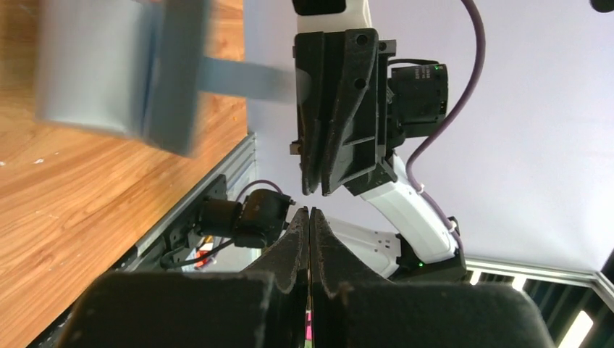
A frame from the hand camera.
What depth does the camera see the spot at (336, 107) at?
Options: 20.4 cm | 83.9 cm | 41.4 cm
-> 20.4 cm
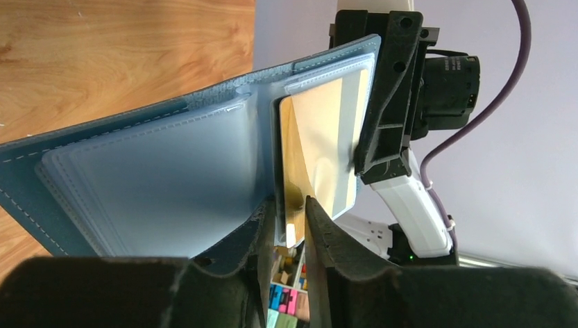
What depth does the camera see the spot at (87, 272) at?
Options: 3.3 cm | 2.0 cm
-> 3.3 cm
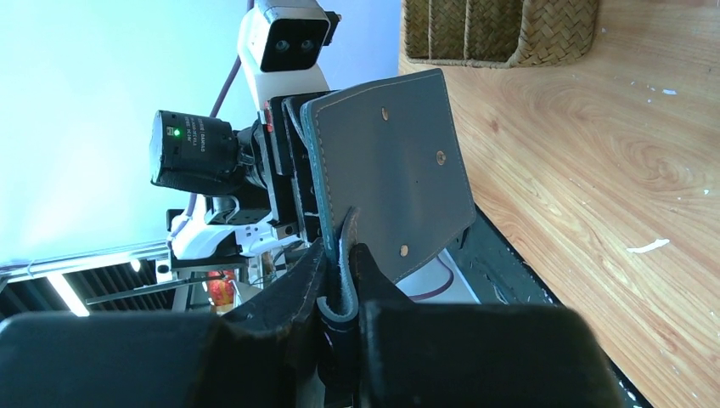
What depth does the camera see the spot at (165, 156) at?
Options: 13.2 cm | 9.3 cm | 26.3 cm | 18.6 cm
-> 26.3 cm
